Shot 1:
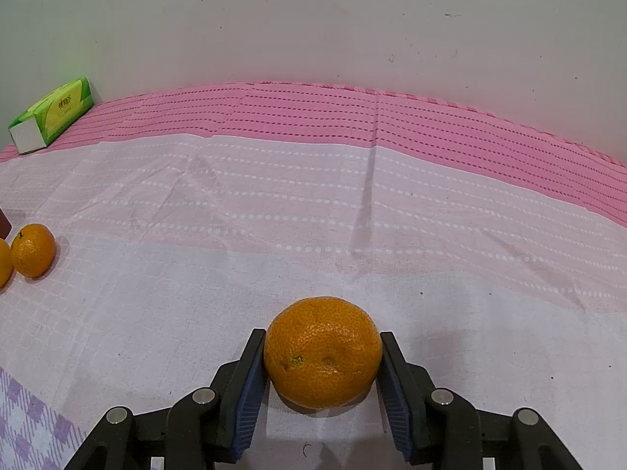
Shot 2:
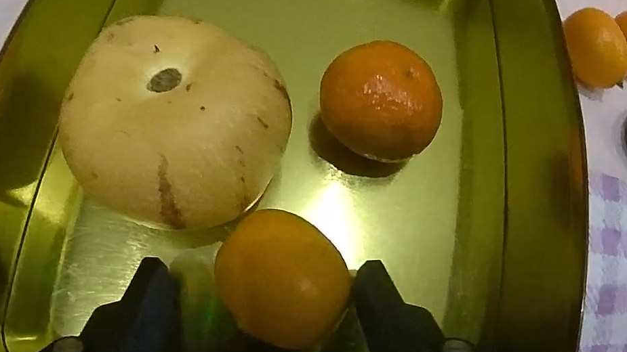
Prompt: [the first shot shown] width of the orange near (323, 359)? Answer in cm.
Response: 4.1 cm

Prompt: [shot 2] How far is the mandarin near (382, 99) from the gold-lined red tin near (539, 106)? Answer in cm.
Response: 6.3 cm

